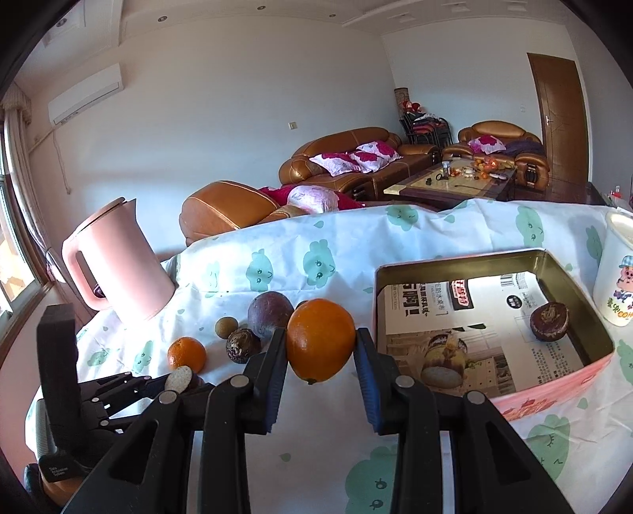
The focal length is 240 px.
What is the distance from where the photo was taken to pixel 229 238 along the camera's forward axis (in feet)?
1.258

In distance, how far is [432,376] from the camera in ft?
0.459

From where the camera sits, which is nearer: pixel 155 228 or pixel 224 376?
pixel 224 376

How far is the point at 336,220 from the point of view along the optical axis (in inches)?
12.36

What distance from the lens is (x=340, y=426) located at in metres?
0.153

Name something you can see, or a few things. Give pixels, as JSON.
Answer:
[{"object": "white printed cup", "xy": [615, 277]}, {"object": "open pink box", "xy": [554, 390]}]

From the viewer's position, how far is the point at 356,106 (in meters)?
2.952

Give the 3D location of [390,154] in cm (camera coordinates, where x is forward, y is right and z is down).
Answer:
(269.3, 88.4, -146.8)

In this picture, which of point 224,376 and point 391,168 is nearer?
point 224,376

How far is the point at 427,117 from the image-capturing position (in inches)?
118.94

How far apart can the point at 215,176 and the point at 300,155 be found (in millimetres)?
950

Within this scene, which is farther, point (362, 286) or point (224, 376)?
point (362, 286)

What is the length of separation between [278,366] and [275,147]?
2.804 meters

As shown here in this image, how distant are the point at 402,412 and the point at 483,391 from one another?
0.427 ft

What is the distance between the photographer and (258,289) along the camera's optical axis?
337 mm

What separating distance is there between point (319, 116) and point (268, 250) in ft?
9.982

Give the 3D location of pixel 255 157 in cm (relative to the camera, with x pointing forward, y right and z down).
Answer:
(234.3, -68.3, -123.9)

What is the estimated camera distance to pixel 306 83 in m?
2.389
